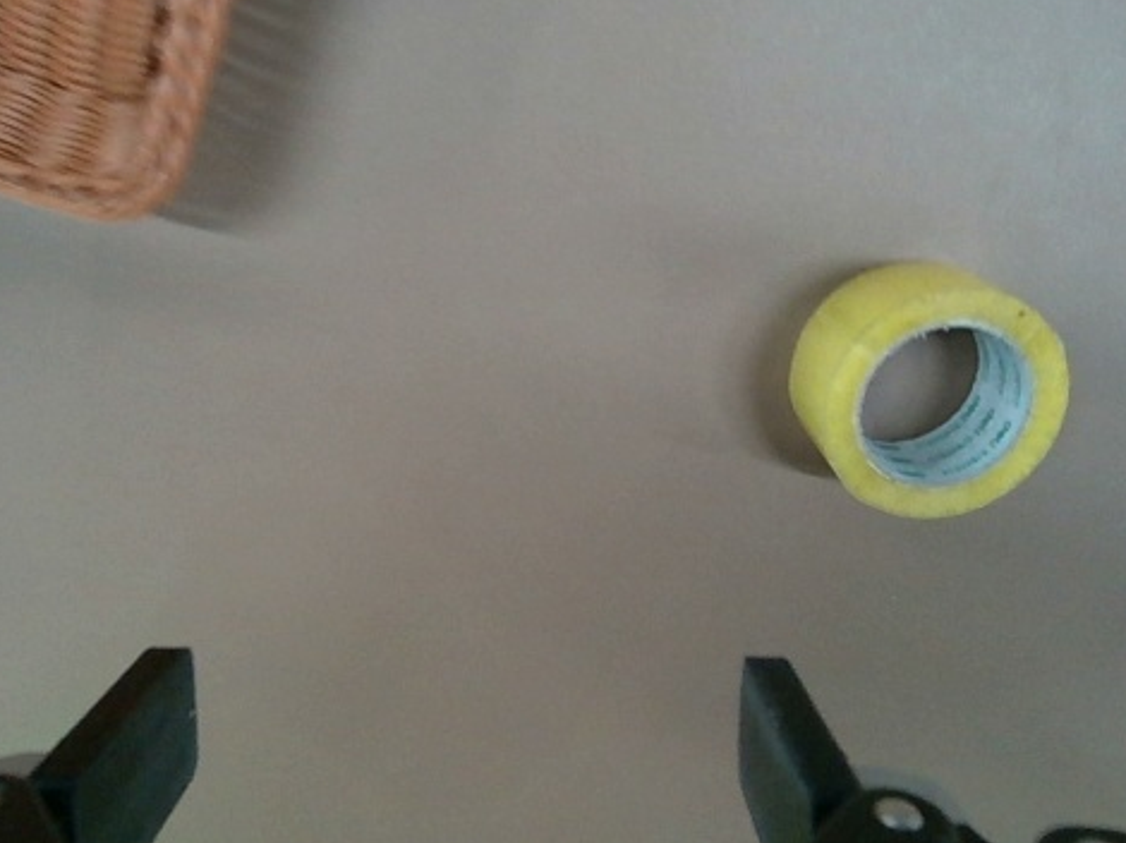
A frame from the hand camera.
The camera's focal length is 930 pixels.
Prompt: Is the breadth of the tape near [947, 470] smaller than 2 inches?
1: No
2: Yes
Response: 1

